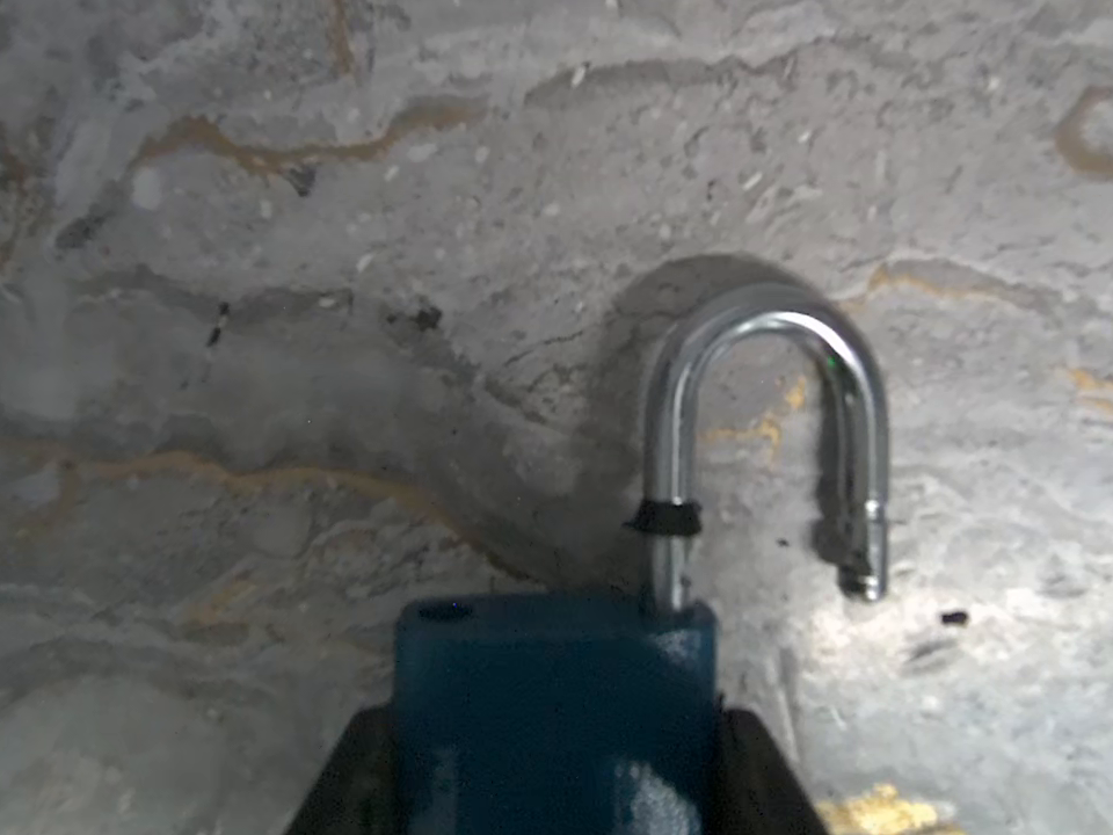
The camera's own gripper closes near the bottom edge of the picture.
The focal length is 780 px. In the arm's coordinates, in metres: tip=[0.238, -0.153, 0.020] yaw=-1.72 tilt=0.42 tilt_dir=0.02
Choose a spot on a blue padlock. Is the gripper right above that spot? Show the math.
Blue padlock: at (554, 796)
Where the gripper would land: (556, 777)
Gap right in the image ≈ 0.000 m
Gap up in the image ≈ 0.004 m
Image right, in the arm's axes = (cos(yaw), sin(yaw)) = (cos(-1.72), sin(-1.72)) = (-0.149, -0.989)
Image up, in the arm's axes = (-sin(yaw), cos(yaw)) = (0.989, -0.149)
Move = gap right × image right + gap up × image up = 0.000 × (-0.149, -0.989) + 0.004 × (0.989, -0.149) = (0.004, -0.001) m
New position = tip + move = (0.238, -0.153) + (0.004, -0.001) = (0.242, -0.154) m
Distance to move = √(0.004² + (-0.001)²) = 0.004 m
Lined up (within 0.02 m)? 0.004 < 0.02, so yes
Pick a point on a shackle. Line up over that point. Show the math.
Shackle: at (763, 398)
Where the gripper would land: (556, 777)
Gap right in the image ≈ 0.026 m
Gap up in the image ≈ 0.041 m
Image right, in the arm's axes = (cos(yaw), sin(yaw)) = (cos(-1.72), sin(-1.72)) = (-0.149, -0.989)
Image up, in the arm's axes = (-sin(yaw), cos(yaw)) = (0.989, -0.149)
Move = gap right × image right + gap up × image up = 0.026 × (-0.149, -0.989) + 0.041 × (0.989, -0.149) = (0.037, -0.032) m
New position = tip + move = (0.238, -0.153) + (0.037, -0.032) = (0.275, -0.185) m
Distance to move = √(0.037² + (-0.032)²) = 0.049 m
Lined up before moving (within 0.02 m)? 0.049 ≥ 0.02, so no
